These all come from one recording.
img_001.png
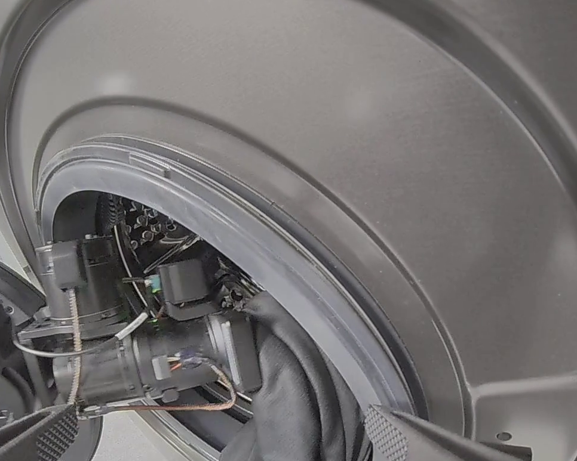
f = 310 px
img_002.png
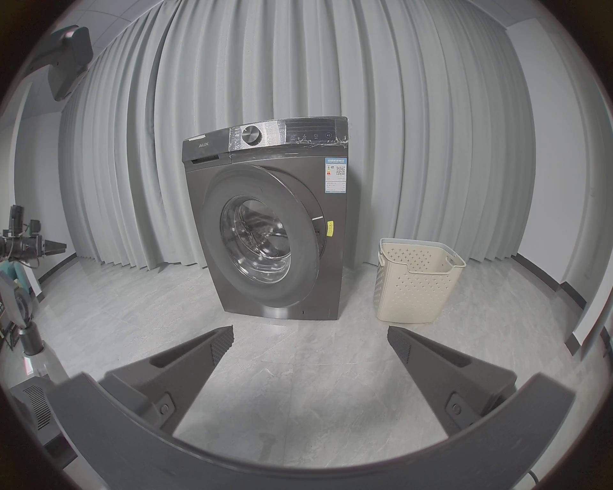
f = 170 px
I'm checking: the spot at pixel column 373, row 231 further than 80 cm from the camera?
Yes.
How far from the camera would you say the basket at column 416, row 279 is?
60.5 cm.
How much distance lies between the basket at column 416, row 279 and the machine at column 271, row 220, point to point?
63.4 cm.
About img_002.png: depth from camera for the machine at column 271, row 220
62.4 cm.
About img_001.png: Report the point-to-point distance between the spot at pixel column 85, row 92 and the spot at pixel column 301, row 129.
9.6 cm.
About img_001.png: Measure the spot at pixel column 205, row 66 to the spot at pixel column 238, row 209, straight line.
4.3 cm.
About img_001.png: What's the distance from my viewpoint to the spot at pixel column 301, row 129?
7.6 cm.
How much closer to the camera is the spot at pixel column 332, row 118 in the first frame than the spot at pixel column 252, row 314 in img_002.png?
71.5 cm.
